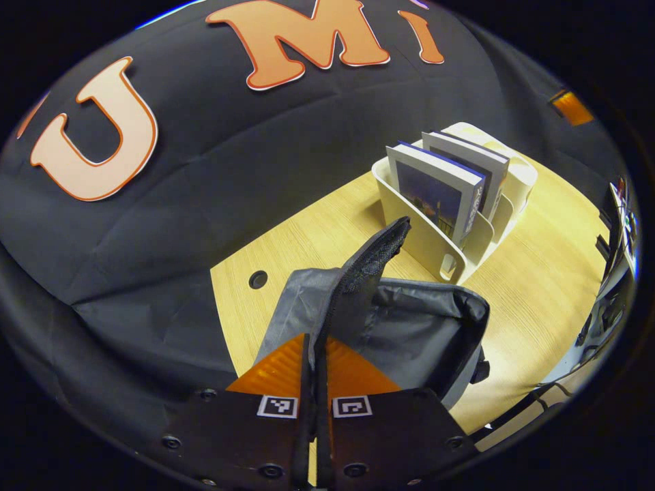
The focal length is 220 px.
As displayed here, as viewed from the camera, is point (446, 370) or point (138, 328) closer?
point (446, 370)

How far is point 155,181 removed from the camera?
0.308m

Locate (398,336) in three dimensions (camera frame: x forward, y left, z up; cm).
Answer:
(35.1, -13.2, -18.6)

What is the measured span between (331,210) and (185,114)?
46.2cm

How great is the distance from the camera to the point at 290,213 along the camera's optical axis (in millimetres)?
614

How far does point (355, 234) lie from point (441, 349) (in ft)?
1.176

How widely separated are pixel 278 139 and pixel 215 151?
0.445 ft

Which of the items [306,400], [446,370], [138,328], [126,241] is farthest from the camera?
[138,328]

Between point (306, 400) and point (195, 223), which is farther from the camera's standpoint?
point (195, 223)

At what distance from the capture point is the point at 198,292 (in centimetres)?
60.1

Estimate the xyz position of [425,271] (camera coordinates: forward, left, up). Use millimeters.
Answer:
(427, -209, -62)

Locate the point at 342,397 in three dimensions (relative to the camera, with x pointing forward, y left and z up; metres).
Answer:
(0.065, -0.008, -0.067)

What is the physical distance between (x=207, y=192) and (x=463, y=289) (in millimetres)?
546

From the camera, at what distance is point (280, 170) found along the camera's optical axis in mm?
473

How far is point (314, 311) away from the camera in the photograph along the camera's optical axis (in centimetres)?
40.3

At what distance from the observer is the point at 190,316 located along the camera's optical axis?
0.575m

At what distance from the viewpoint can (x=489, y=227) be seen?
29.0 cm

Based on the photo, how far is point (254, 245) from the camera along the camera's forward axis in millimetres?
614

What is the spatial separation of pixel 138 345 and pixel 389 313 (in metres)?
0.744

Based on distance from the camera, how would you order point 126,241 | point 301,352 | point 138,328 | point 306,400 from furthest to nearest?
point 138,328 → point 126,241 → point 301,352 → point 306,400

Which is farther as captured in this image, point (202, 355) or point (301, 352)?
point (202, 355)

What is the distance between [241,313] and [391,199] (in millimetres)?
453

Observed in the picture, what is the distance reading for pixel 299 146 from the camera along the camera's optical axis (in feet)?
1.464
